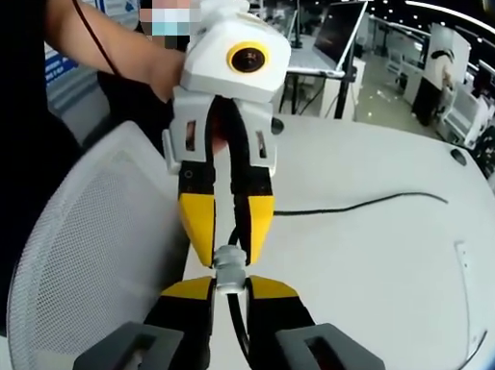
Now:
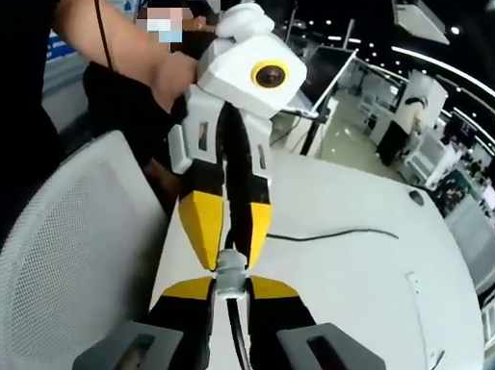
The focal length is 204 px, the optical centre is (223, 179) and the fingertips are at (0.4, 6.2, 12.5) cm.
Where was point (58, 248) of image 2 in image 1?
[81, 245]
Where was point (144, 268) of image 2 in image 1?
[176, 253]
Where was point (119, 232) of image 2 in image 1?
[145, 219]
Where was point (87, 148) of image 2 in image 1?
[100, 143]
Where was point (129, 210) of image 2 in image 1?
[153, 197]
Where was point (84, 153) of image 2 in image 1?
[98, 148]
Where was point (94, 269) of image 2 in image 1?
[122, 260]
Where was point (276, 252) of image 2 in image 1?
[314, 226]
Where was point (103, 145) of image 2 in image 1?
[117, 137]
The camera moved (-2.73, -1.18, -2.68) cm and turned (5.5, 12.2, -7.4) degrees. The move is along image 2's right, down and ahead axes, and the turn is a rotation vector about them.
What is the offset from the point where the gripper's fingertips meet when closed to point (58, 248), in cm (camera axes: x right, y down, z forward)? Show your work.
In image 1: (81, 245)
Lens distortion: too large to triangulate
Estimated depth ≈ 18.5 cm
Right of the camera ≈ -21.0 cm
Down from the camera ≈ 8.9 cm
Offset = (right, down, depth) − fingertips = (-21.0, 8.9, 18.5) − (0.4, 6.2, 12.5) = (-21.4, 2.7, 6.0) cm
Between the fingers? no
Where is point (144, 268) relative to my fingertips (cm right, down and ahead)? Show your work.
In image 1: (176, 253)
Lens distortion: too large to triangulate
Estimated depth ≈ 31.6 cm
Right of the camera ≈ -13.8 cm
Down from the camera ≈ 15.8 cm
Offset = (right, down, depth) − fingertips = (-13.8, 15.8, 31.6) − (0.4, 6.2, 12.5) = (-14.2, 9.6, 19.1) cm
Between the fingers? no
